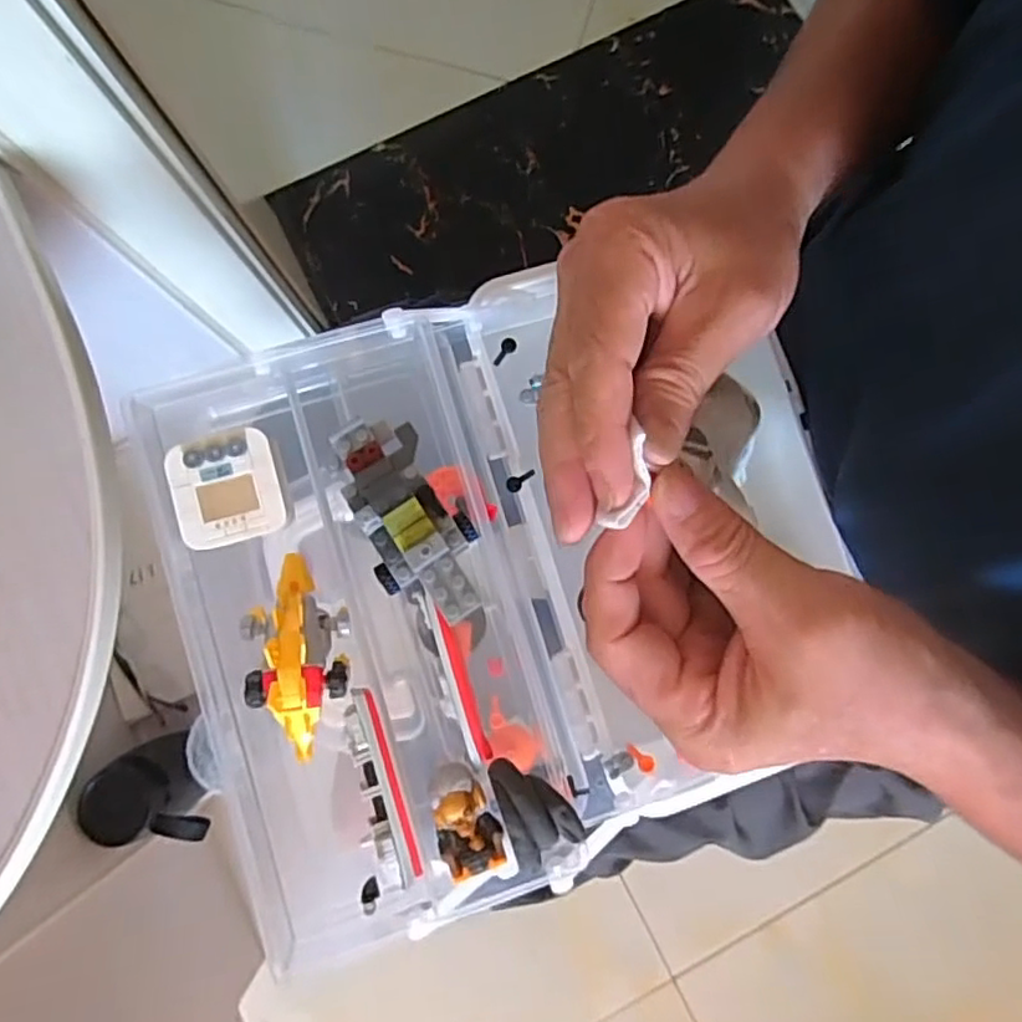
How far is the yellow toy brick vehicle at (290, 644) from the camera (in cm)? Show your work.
Opposite edges: (303, 556), (295, 756)
Actual span ≈ 7.6 cm
Apparent span = √((303 − 295)² + (756 − 556)²) = 200 px
Focal length ≈ 740 px
Distance = focal length × actual span / apparent span = 740 × 7.6 / 200 = 28.1 cm
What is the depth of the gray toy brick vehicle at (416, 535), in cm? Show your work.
Opposite edges: (367, 424), (459, 623)
Actual span ≈ 8.8 cm
Apparent span = √((459 − 367)² + (623 − 424)²) = 219 px
Distance = focal length × actual span / apparent span = 740 × 8.8 / 219 = 29.7 cm
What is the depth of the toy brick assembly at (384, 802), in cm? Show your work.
Opposite edges: (358, 688), (404, 890)
Actual span ≈ 8.1 cm
Apparent span = √((404 − 358)² + (890 − 688)²) = 207 px
Distance = focal length × actual span / apparent span = 740 × 8.1 / 207 = 29.0 cm
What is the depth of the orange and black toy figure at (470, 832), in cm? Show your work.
Opposite edges: (449, 791), (484, 873)
Actual span ≈ 3.5 cm
Apparent span = √((484 − 449)² + (873 − 791)²) = 89 px
Distance = focal length × actual span / apparent span = 740 × 3.5 / 89 = 29.1 cm
